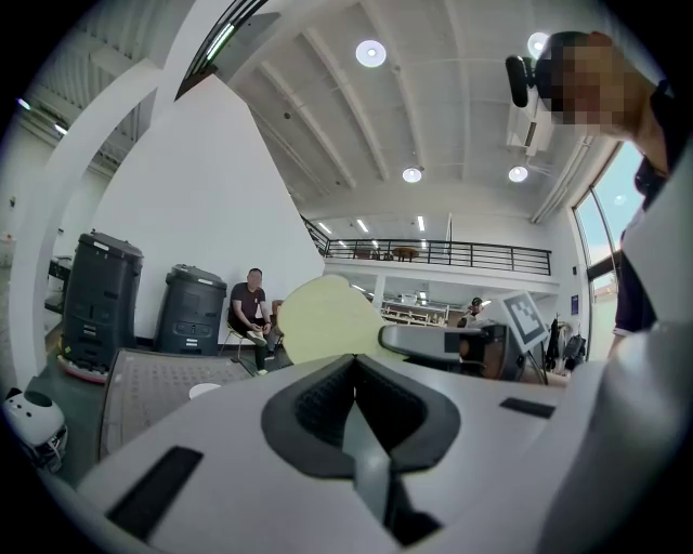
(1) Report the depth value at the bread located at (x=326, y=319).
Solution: Around 17.4 cm
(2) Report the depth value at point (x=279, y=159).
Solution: Around 576.2 cm
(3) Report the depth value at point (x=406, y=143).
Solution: Around 448.8 cm
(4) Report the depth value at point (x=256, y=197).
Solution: Around 226.0 cm
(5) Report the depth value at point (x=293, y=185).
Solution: Around 723.2 cm
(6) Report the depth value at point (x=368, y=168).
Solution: Around 591.2 cm
